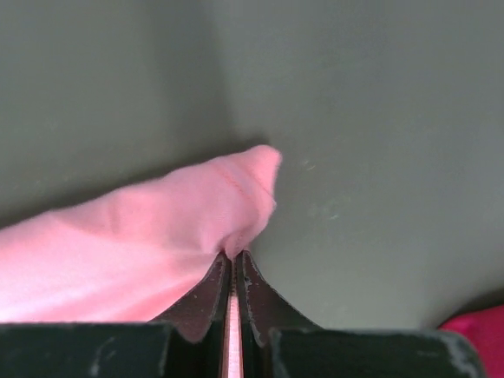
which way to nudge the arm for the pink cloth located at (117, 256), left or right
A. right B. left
B
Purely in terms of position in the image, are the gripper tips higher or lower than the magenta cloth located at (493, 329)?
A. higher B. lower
A
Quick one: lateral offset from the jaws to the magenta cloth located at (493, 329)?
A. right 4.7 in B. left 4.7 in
A
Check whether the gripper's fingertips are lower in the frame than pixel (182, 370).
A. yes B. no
B
